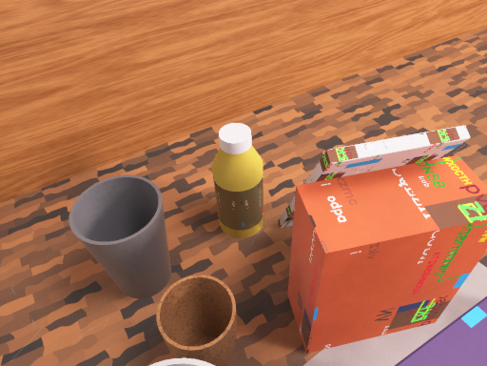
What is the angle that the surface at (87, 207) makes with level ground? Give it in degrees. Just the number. 84
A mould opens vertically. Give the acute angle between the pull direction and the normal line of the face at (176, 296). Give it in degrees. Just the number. 89
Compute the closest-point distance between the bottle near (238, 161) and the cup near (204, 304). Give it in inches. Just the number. 4.0
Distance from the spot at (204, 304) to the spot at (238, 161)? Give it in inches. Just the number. 5.1
